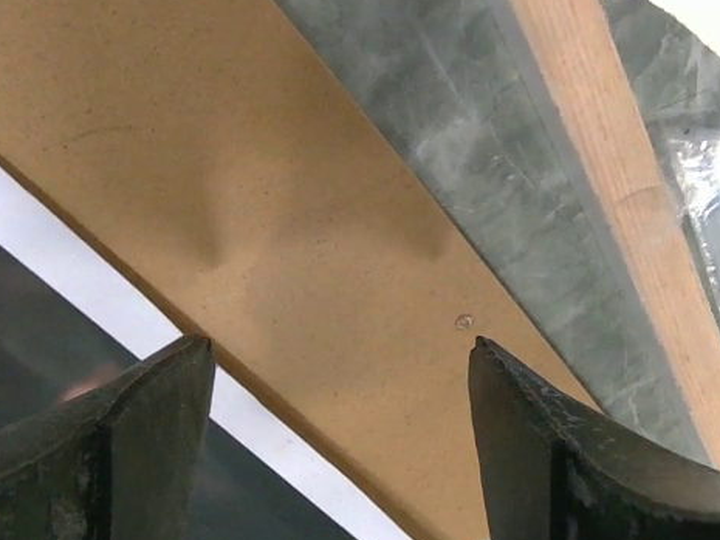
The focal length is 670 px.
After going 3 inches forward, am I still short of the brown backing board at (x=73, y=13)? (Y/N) N
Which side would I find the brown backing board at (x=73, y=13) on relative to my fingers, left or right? left
